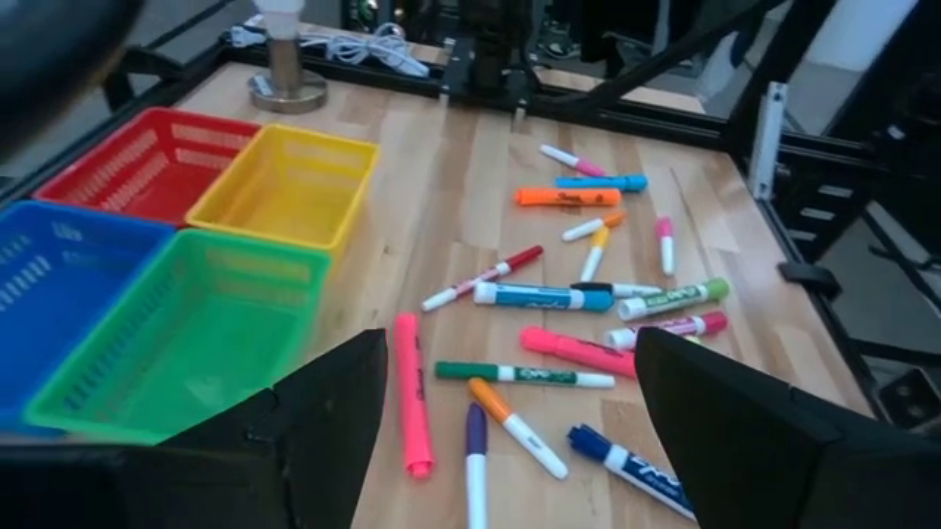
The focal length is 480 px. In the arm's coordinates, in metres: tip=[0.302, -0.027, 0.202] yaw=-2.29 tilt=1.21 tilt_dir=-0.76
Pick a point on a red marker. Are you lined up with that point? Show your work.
Red marker: at (505, 266)
Where the gripper would land if lowered vertically: below the picture
Gap right in the picture: about 0.037 m
Gap up in the picture: about 0.257 m
Picture right, in the arm's axes = (cos(yaw), sin(yaw)) = (cos(-2.29), sin(-2.29)) = (-0.659, -0.752)
Picture up, in the arm's axes = (-sin(yaw), cos(yaw)) = (0.752, -0.659)
Move = gap right * picture right + gap up * picture up = 0.037 * (-0.659, -0.752) + 0.257 * (0.752, -0.659) = (0.169, -0.197) m
Target = tip + move = (0.302, -0.027) + (0.169, -0.197) = (0.471, -0.224) m
Distance to move = sqrt(0.169^2 + (-0.197)^2) = 0.260 m
Lined up (within 0.02 m)? 0.260 >= 0.02, so no
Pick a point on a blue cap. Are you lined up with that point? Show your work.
Blue cap: at (475, 431)
Where the gripper would land if lowered vertically: below the picture
Gap right in the picture: about 0.011 m
Gap up in the picture: about 0.096 m
Picture right, in the arm's axes = (cos(yaw), sin(yaw)) = (cos(-2.29), sin(-2.29)) = (-0.659, -0.752)
Picture up, in the arm's axes = (-sin(yaw), cos(yaw)) = (0.752, -0.659)
Move = gap right * picture right + gap up * picture up = 0.011 * (-0.659, -0.752) + 0.096 * (0.752, -0.659) = (0.065, -0.072) m
Target = tip + move = (0.302, -0.027) + (0.065, -0.072) = (0.367, -0.099) m
Distance to move = sqrt(0.065^2 + (-0.072)^2) = 0.097 m
Lined up (within 0.02 m)? 0.097 >= 0.02, so no
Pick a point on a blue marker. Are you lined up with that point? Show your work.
Blue marker: at (531, 296)
Where the gripper would land if lowered vertically: below the picture
Gap right in the picture: about 0.057 m
Gap up in the picture: about 0.219 m
Picture right, in the arm's axes = (cos(yaw), sin(yaw)) = (cos(-2.29), sin(-2.29)) = (-0.659, -0.752)
Picture up, in the arm's axes = (-sin(yaw), cos(yaw)) = (0.752, -0.659)
Move = gap right * picture right + gap up * picture up = 0.057 * (-0.659, -0.752) + 0.219 * (0.752, -0.659) = (0.127, -0.187) m
Target = tip + move = (0.302, -0.027) + (0.127, -0.187) = (0.429, -0.214) m
Distance to move = sqrt(0.127^2 + (-0.187)^2) = 0.226 m
Lined up (within 0.02 m)? 0.226 >= 0.02, so no
